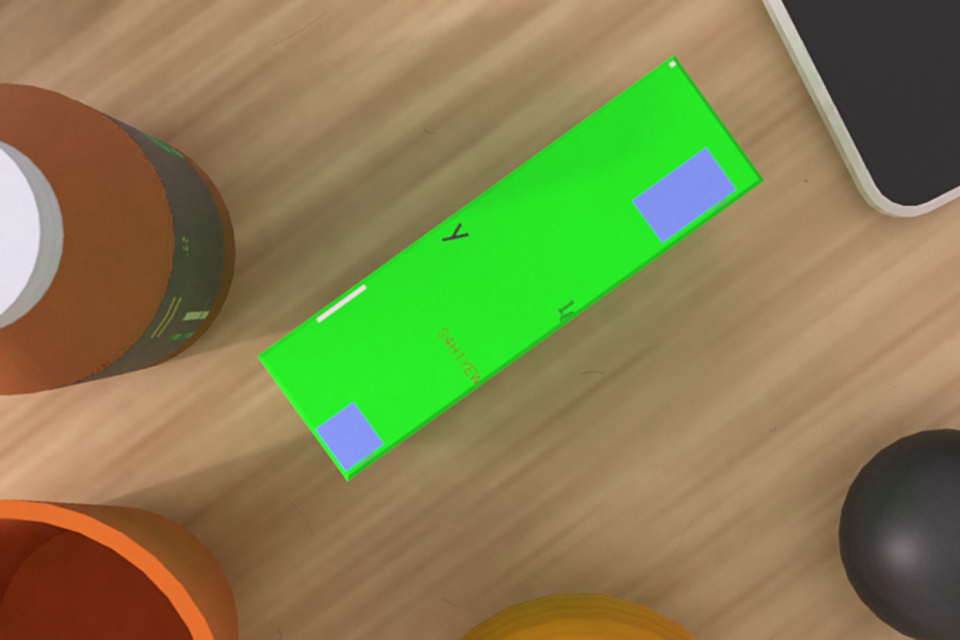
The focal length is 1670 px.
what is distance of the box located at column 511, row 268 to the camera
In centimetres, please. Round it. Spell it out.
=> twenty-eight centimetres
ok so the point at column 766, row 30 and the point at column 39, row 506, which one is further away from the camera in this shot
=> the point at column 766, row 30
Depth reading at the point at column 374, row 468, in centimetres? Round it. Spell it out.
=> thirty-five centimetres
Quick one: depth of the point at column 846, row 9, in centimetres? Round it. Spell it out.
=> thirty-four centimetres
Does the point at column 776, row 566 fall at a range of less than 16 centimetres from the camera?
=> no
What's the z-distance of the point at column 643, row 529 from the camera, in centimetres? Round it. Spell it out.
=> thirty-five centimetres
distance from camera to the point at column 910, row 112, in centimetres? Round it. Spell it out.
=> thirty-four centimetres
